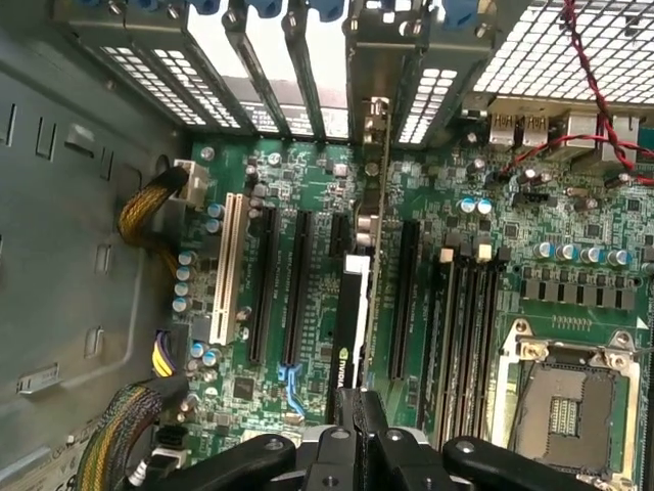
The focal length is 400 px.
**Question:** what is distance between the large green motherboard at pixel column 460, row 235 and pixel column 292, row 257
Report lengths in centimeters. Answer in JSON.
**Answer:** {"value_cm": 9.8}

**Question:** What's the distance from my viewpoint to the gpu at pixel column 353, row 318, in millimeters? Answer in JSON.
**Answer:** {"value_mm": 160}

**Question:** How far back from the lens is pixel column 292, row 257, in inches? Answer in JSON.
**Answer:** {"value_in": 9.3}

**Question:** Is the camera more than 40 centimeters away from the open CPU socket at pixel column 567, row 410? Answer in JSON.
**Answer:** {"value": false}

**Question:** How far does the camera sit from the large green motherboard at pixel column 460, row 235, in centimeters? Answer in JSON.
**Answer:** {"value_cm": 23.0}

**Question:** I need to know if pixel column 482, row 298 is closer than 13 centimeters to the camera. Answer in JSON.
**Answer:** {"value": false}

